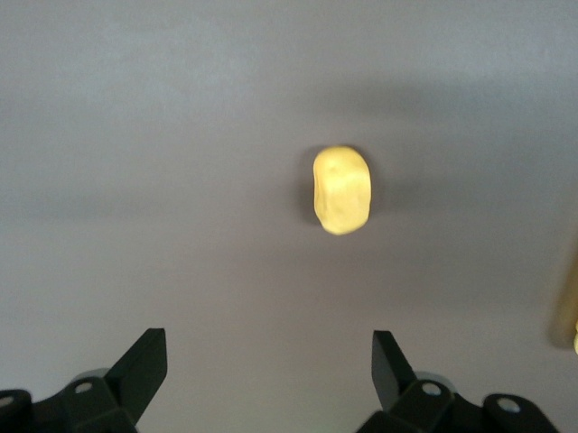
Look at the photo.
tool-frame up/down offset to the yellow potato near (341, 200) (inches; positive means up): 2.6
the yellow potato near (341, 200) forward distance from tips along the tool axis (inches): 6.6
the yellow potato near (341, 200) sideways distance from gripper (inches; positive means right): 2.2
